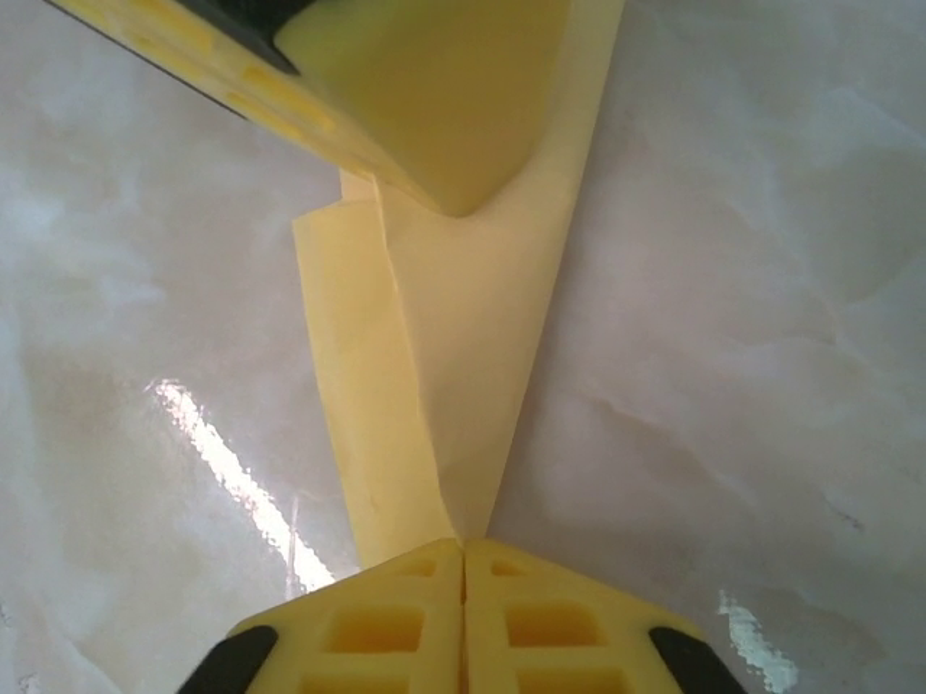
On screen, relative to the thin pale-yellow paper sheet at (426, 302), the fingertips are lower.
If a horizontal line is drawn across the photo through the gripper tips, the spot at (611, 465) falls above it.
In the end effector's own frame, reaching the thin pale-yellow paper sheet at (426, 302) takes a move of 7 mm to the left, 38 mm up and 22 mm forward.
